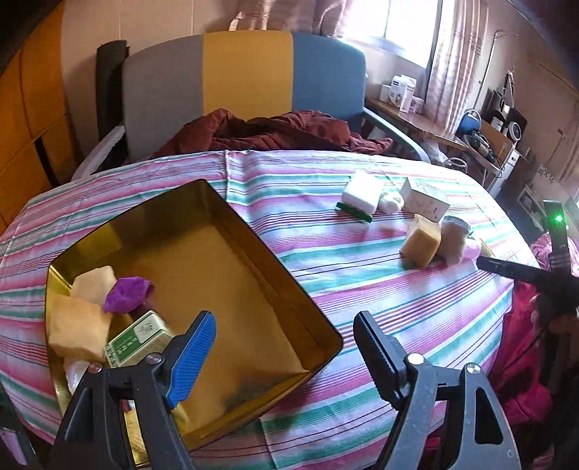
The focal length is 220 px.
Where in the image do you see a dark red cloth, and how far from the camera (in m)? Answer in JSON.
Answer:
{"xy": [271, 132], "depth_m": 0.532}

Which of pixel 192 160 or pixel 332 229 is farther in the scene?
pixel 192 160

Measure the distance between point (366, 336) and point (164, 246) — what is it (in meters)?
0.27

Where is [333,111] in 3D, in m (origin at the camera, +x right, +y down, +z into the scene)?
(0.228, -0.651, 0.863)

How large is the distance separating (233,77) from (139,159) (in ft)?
1.81

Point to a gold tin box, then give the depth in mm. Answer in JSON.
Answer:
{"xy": [203, 203], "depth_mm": 303}

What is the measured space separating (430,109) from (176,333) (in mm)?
1808

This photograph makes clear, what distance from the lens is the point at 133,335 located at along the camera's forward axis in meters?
0.16

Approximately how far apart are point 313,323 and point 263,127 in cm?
53.6

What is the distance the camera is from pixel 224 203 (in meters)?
0.25

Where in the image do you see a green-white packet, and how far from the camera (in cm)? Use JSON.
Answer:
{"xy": [139, 342], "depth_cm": 15.8}

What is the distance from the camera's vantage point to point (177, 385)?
64 mm

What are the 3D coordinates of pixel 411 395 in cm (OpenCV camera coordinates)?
(4.1, 4.6, 5.2)

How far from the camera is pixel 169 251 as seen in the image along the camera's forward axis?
26.8 centimetres

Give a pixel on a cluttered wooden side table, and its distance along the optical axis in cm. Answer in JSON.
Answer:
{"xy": [426, 122], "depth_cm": 95.3}

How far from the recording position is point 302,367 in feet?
0.65

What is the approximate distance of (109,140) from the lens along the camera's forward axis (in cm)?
57.9

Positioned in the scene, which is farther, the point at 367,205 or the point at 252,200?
the point at 252,200

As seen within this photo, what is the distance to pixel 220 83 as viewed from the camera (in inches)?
26.84

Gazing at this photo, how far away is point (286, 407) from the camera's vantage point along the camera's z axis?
0.17 metres
